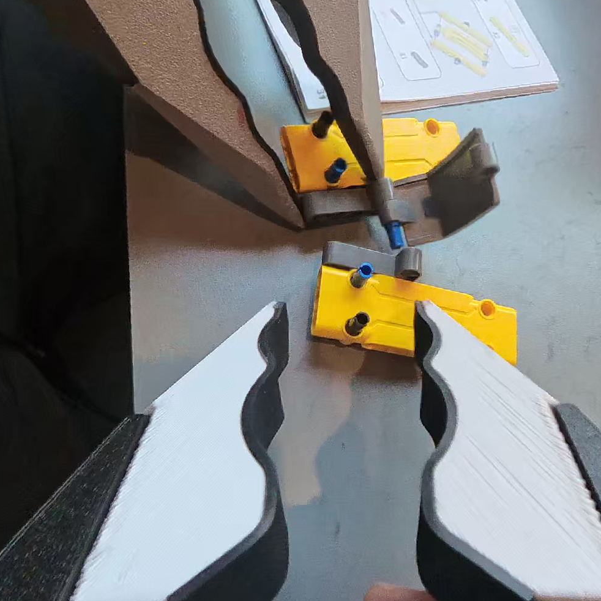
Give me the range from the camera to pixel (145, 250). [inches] It's about 6.9 in away.
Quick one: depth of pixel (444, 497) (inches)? About 2.8 in from the camera.
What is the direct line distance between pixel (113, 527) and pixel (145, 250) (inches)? The distance is about 4.6 in.
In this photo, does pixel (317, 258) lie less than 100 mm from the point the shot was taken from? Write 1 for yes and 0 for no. 0
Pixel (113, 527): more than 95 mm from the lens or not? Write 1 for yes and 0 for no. 0
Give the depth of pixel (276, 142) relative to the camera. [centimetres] 20.0 cm.
